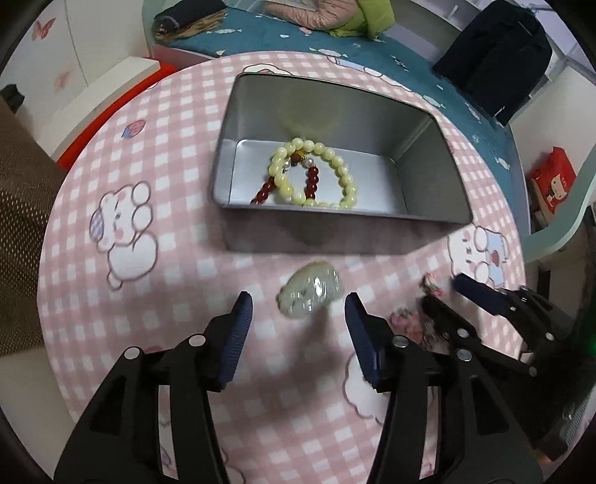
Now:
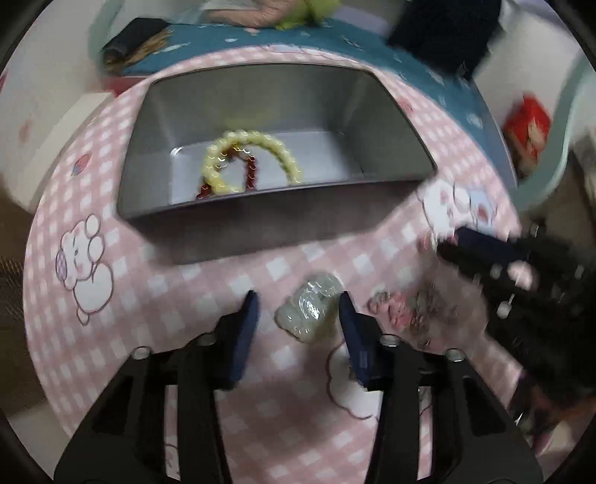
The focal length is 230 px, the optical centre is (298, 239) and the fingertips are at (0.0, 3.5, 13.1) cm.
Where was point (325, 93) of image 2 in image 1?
[387, 123]
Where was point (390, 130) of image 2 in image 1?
[438, 172]
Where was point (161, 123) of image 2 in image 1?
[238, 115]
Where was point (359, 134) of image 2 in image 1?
[409, 166]
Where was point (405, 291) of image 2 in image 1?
[421, 312]
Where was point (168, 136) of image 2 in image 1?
[239, 128]
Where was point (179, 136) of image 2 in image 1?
[248, 130]
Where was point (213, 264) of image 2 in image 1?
[266, 258]
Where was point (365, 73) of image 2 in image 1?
[428, 115]
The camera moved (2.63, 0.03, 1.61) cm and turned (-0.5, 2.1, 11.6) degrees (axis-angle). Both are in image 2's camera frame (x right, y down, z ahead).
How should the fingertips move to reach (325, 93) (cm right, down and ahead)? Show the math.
Same point in image 1: (387, 123)
Lens distortion: too large to triangulate
Estimated depth ≈ 13.2 cm
Right of the camera ≈ 1.8 cm
Down from the camera ≈ -9.9 cm
From the fingertips = (right, down, depth) − fingertips = (1.8, -9.9, 13.2) − (0.0, 3.5, 13.1) = (1.8, -13.4, 0.1) cm
Between the fingers? no
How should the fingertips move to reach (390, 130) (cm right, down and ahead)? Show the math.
Same point in image 1: (438, 172)
Lens distortion: too large to triangulate
Estimated depth ≈ 12.0 cm
Right of the camera ≈ 5.6 cm
Down from the camera ≈ -6.6 cm
From the fingertips = (right, down, depth) − fingertips = (5.6, -6.6, 12.0) − (0.0, 3.5, 13.1) = (5.6, -10.1, -1.1) cm
Between the fingers? no
